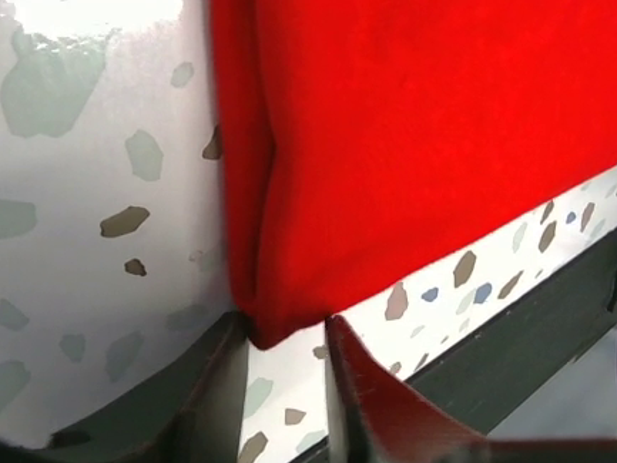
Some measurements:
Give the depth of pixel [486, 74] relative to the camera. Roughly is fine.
Approximately 15 centimetres.
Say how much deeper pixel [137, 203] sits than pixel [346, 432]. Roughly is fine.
Approximately 4 centimetres.
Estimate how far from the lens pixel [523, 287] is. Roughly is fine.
Approximately 28 centimetres.
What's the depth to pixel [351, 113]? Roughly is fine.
Approximately 12 centimetres.
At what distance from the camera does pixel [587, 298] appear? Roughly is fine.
Approximately 36 centimetres.
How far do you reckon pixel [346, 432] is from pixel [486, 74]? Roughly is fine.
Approximately 11 centimetres.
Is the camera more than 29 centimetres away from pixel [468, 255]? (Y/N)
N.
